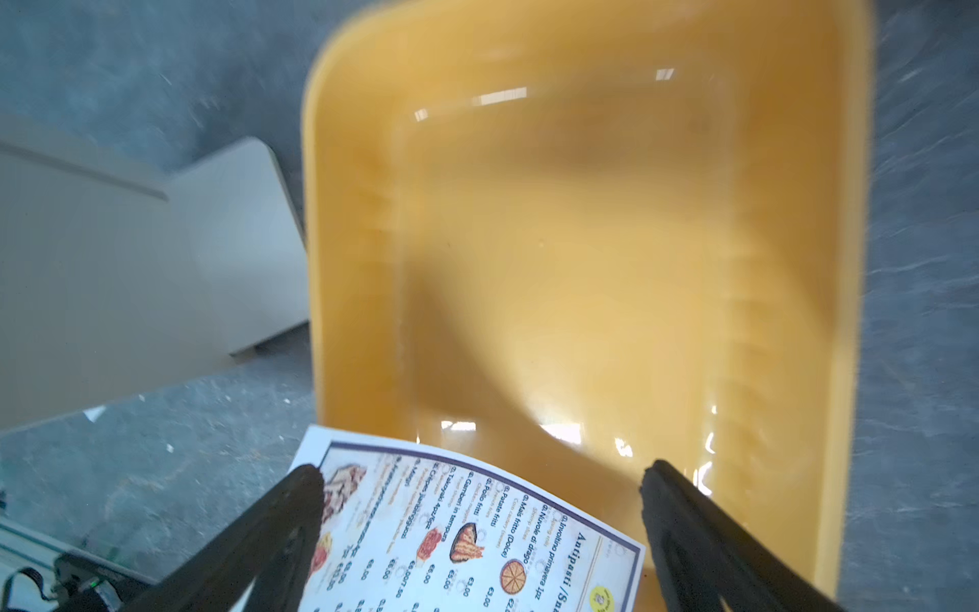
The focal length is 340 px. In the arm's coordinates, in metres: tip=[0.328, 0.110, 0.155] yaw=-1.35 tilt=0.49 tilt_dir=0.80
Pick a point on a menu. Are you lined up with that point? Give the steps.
Menu: pixel (440, 534)
Spot straight below the gripper: (542, 364)
Offset right in the image ~ -0.040 m
Offset up in the image ~ -0.065 m
Image right, in the arm's axes = (cos(yaw), sin(yaw)) = (cos(-1.35), sin(-1.35)) = (0.219, -0.976)
Image up, in the arm's axes = (-sin(yaw), cos(yaw)) = (0.976, 0.219)
Move = offset right * image right + offset up * image up = -0.040 * (0.219, -0.976) + (-0.065) * (0.976, 0.219) = (-0.072, 0.025) m
Goal = tip + move = (0.328, 0.110) + (-0.072, 0.025) = (0.256, 0.135) m
Distance to move = sqrt((-0.072)**2 + 0.025**2) = 0.076 m
Lined up (within 0.02 m)? 0.076 >= 0.02, so no
